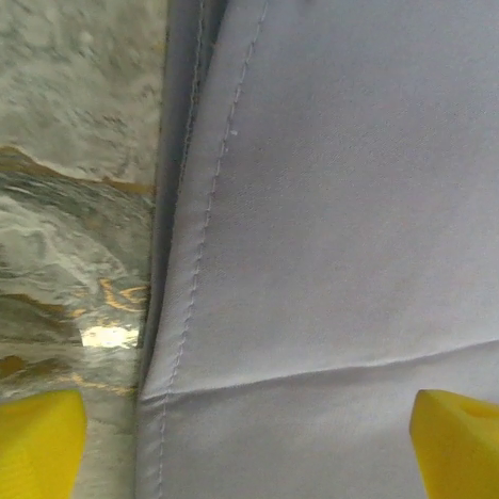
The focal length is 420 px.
the stitched hem near column 199, row 258 from fingertips, gripper axes - Left 12 mm, then up 28 mm, then forward 22 mm
